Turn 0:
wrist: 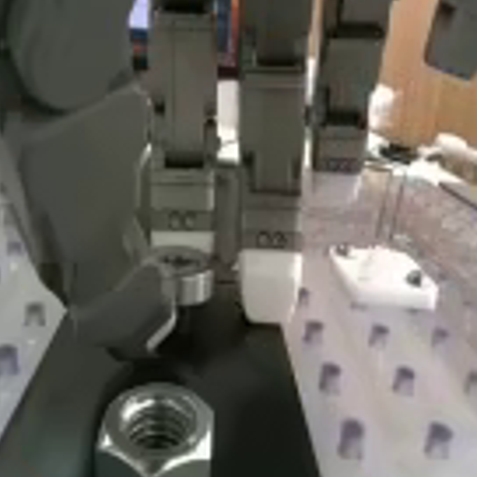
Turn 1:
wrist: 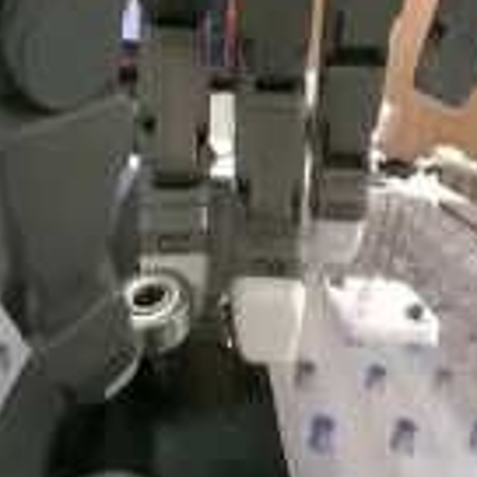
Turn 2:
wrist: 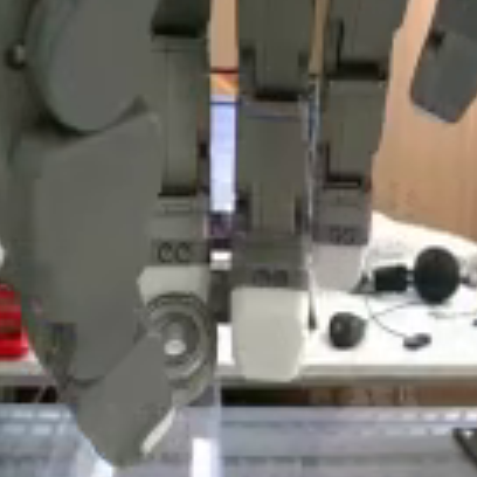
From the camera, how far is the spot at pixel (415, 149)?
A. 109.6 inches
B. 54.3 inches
A.

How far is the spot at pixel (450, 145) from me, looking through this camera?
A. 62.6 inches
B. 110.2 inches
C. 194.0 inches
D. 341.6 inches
B.

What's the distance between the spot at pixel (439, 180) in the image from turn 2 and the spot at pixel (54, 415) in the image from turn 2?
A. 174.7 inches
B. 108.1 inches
B.

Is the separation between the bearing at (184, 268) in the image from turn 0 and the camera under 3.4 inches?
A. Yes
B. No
B.

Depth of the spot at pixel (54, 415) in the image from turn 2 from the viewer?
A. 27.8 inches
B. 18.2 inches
B.

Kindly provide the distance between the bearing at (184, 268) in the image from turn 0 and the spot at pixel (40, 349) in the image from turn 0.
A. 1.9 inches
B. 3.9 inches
A.

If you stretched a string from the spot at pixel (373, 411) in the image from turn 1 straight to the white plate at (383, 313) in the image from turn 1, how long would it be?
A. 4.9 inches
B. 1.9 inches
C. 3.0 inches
B.

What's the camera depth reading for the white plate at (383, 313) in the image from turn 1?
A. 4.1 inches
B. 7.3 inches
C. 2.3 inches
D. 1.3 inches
B.

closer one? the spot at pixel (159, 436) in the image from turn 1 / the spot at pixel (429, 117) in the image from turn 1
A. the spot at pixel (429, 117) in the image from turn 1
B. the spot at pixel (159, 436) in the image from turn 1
B.

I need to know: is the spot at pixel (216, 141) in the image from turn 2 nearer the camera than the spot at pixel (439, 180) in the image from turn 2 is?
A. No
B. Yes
B.

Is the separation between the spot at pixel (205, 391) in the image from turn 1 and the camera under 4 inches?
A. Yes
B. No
B.

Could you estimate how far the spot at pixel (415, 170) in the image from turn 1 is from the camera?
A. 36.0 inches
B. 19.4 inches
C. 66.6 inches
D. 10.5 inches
A.

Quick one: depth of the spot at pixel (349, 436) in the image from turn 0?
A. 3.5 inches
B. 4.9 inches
B.

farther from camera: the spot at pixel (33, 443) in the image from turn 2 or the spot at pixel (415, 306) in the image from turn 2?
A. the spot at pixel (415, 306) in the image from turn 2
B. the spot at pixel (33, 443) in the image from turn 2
A.

